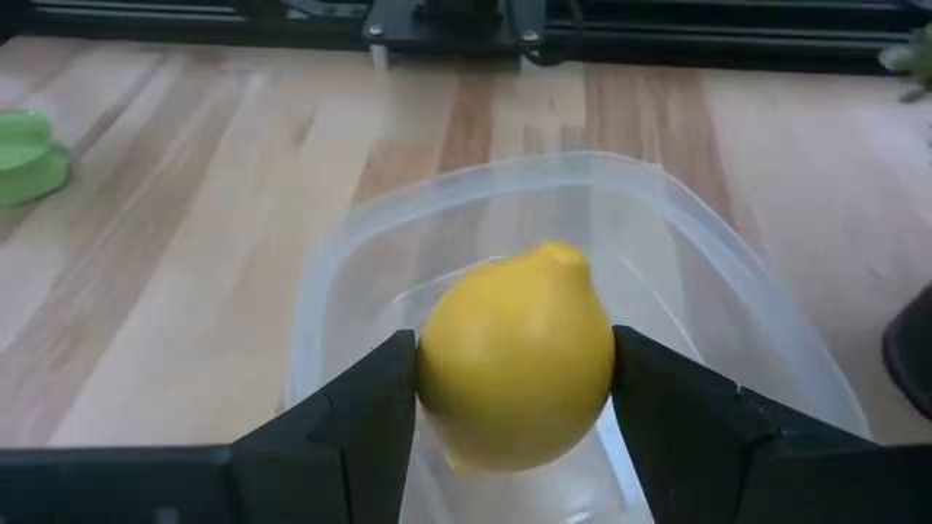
[INFO] fingertips to the little round yellow toy lemon: 1.9 cm
